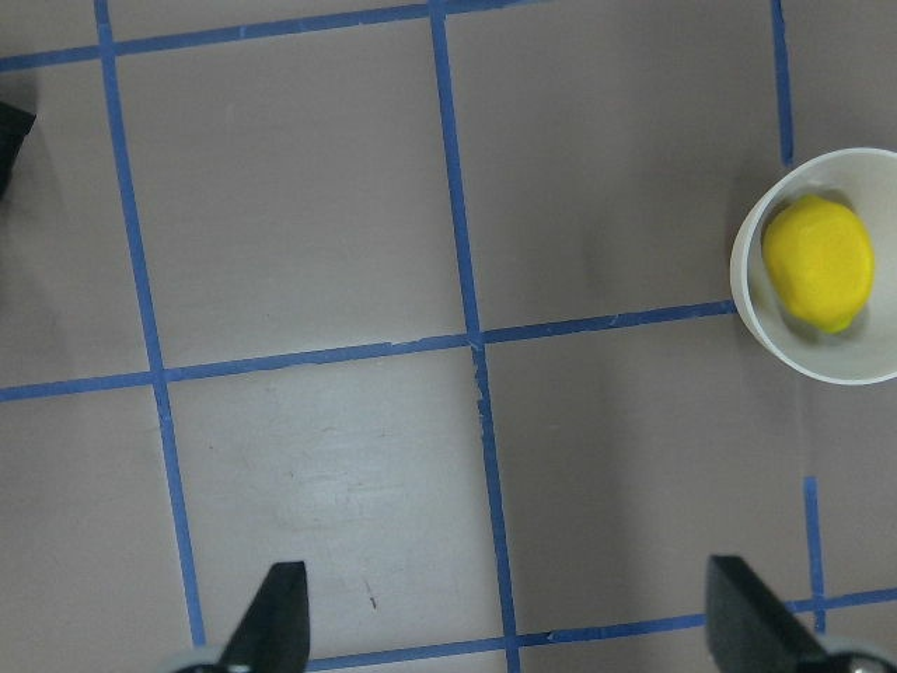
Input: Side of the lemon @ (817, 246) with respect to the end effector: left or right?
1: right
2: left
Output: 1
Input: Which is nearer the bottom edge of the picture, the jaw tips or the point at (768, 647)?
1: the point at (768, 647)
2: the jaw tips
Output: 1
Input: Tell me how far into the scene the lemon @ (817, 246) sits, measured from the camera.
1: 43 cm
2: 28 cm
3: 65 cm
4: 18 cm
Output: 1
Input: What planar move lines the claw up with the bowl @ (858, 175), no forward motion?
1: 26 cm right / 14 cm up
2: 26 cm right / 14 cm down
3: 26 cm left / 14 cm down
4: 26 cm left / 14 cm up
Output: 1
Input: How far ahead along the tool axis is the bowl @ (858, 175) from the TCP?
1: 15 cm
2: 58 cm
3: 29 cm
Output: 3
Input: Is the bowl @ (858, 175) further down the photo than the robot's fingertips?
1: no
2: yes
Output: 1
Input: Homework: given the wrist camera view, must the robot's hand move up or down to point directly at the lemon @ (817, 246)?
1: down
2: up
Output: 2
